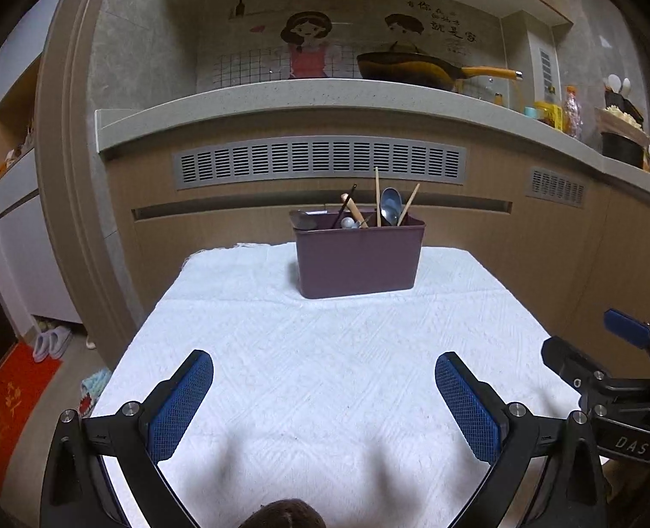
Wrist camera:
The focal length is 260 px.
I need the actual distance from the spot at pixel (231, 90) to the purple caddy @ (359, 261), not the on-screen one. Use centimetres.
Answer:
Looks like 36.7 cm.
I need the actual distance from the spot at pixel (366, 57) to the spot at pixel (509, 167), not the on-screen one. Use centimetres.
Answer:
Looks like 47.6 cm.
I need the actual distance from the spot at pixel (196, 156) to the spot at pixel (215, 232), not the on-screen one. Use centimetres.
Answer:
Looks like 16.3 cm.
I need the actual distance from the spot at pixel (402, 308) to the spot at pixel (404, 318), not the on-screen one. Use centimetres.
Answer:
Looks like 2.3 cm.
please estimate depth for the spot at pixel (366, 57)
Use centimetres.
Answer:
56.3 cm, roughly.
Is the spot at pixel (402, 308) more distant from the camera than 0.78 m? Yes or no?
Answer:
no
